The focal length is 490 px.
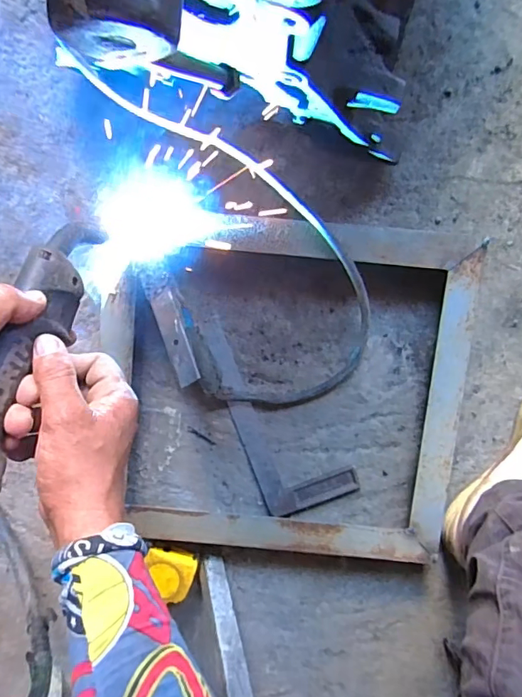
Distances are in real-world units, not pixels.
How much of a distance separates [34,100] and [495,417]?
2.064 feet

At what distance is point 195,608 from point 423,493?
0.310 metres

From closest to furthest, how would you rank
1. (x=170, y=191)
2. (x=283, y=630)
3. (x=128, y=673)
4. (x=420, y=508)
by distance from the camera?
(x=128, y=673) → (x=170, y=191) → (x=420, y=508) → (x=283, y=630)

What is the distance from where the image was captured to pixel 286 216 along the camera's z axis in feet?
1.630

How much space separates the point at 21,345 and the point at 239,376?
28.2cm

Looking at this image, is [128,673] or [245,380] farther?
[245,380]

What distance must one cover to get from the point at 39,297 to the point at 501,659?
37.1cm

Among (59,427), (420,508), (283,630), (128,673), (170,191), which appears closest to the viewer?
(128,673)

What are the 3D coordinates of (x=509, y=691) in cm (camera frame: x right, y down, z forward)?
(13.8, 19.0, 26.9)

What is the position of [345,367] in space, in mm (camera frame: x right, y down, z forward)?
(97, 21, 557)

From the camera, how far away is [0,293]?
0.298 metres

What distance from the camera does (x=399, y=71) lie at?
523 mm

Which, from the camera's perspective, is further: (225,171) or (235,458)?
(235,458)

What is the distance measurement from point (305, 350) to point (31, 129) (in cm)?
38.8

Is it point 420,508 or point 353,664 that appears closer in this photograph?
point 420,508

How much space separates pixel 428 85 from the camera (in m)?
0.519

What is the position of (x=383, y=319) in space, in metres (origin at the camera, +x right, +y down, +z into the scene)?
(0.138, -0.032, 0.551)

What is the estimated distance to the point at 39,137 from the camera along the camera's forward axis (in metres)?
0.530

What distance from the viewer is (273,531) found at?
0.556 metres

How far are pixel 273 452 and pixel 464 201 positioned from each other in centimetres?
35.6

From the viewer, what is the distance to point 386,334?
0.555m

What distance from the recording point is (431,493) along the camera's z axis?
54.3 centimetres

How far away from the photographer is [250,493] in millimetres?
583
